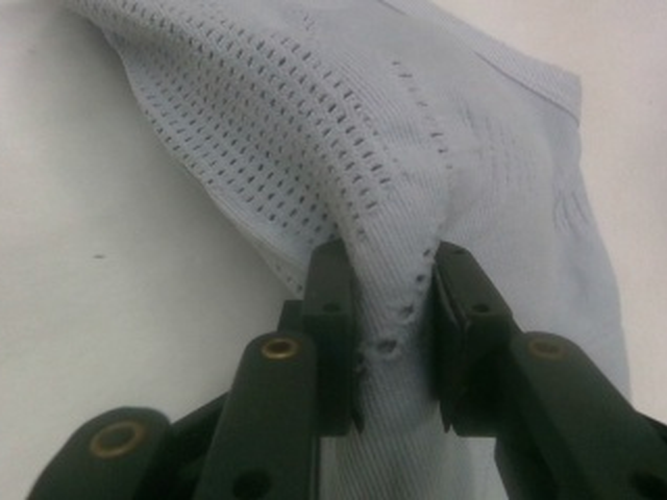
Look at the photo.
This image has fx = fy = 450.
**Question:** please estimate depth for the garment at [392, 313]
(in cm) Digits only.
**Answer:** 9.0

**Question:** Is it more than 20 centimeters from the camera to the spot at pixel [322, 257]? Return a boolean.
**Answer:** False

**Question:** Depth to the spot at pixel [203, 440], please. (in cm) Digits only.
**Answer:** 6.7

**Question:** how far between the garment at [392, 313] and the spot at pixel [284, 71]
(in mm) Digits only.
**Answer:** 62

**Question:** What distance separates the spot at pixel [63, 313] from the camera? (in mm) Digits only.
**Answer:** 134

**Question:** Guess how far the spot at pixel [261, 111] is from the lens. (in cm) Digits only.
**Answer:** 11.3

